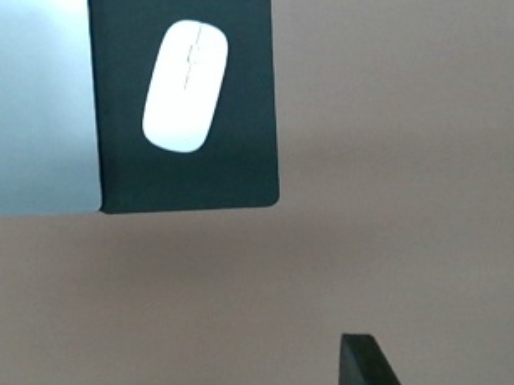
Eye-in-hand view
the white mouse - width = 58 mm
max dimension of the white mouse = 113 mm
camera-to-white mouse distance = 556 mm
